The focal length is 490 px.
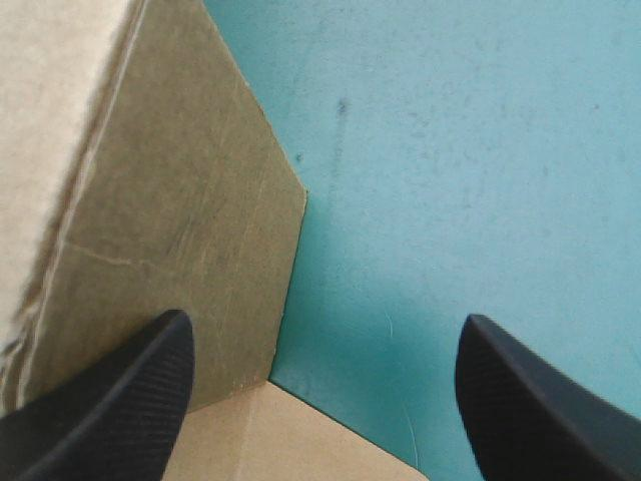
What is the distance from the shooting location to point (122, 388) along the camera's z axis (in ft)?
0.276

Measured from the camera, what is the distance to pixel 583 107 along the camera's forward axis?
261 millimetres

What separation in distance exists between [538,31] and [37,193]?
269mm

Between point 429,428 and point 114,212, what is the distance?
203 millimetres

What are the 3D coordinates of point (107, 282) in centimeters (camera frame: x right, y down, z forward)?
(-4.1, 1.3, 9.6)

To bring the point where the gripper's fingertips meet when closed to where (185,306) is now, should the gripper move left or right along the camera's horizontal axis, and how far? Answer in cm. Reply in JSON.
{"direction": "left", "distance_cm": 3.7}

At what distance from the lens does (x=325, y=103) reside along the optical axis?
0.280 m

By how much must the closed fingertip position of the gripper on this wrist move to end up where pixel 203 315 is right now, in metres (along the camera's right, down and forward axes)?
(-0.036, -0.003, 0.026)

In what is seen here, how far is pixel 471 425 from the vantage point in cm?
11.2

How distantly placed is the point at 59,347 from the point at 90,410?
1.6cm

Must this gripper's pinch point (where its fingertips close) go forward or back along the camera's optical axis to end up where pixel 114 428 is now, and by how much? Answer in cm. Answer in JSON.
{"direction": "back", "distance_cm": 4.2}

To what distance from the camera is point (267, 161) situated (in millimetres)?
180

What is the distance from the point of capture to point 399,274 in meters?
0.258

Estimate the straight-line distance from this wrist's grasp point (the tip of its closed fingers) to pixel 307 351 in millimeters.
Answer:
139

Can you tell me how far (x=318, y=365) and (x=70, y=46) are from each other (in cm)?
20.2

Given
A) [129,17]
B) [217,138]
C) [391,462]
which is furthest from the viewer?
[391,462]

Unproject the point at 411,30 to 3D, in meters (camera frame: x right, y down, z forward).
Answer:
(0.052, -0.105, 0.281)

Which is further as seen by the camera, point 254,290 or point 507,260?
point 507,260

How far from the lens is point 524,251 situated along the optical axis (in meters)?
0.252

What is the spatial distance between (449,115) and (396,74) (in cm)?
3.8

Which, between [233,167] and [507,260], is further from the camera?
[507,260]

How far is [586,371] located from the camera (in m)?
0.238

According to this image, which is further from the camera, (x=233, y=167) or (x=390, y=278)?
(x=390, y=278)

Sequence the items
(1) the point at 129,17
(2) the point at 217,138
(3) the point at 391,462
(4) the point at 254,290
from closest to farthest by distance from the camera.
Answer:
(1) the point at 129,17, (2) the point at 217,138, (4) the point at 254,290, (3) the point at 391,462

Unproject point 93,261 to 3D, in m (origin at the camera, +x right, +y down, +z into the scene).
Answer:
(-0.041, 0.008, 0.091)

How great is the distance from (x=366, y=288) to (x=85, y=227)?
0.187m

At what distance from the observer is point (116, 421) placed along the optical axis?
0.081 metres
